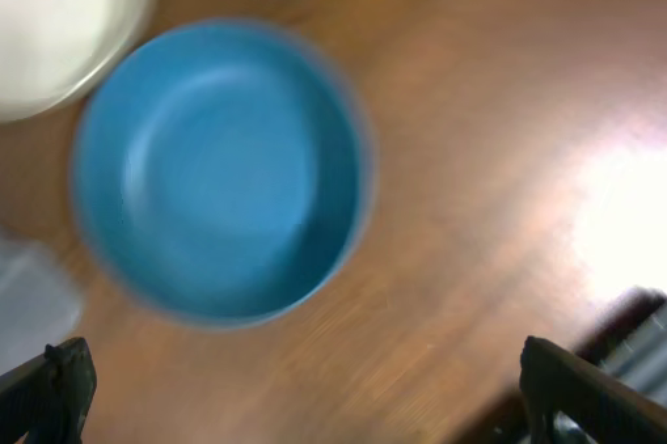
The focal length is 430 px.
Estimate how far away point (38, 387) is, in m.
0.077
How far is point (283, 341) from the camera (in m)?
0.328
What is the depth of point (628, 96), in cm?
29.0
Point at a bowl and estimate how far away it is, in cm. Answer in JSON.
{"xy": [224, 168], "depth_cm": 32.6}
